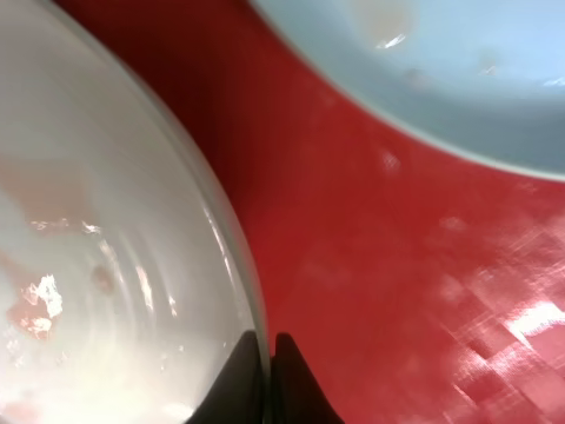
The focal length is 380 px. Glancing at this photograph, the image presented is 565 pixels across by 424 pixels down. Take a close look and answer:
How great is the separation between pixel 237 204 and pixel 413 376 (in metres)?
0.078

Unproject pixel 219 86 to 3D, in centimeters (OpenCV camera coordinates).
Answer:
(-1.7, -3.3, 10.0)

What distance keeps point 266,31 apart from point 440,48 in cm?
4.1

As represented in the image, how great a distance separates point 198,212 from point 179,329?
0.116 ft

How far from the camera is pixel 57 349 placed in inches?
4.64

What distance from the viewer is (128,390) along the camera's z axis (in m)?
0.119

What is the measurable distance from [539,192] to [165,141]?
0.096 metres

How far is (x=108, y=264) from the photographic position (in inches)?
4.29

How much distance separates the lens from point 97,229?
107mm

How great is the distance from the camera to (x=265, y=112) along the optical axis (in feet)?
0.330

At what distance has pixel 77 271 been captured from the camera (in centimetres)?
11.1

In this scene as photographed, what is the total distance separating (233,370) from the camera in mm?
71

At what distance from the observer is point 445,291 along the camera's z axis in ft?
0.363

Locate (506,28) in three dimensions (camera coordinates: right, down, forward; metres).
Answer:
(0.049, -0.040, 0.084)

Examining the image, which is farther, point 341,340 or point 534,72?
point 341,340

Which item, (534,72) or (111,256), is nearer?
(534,72)
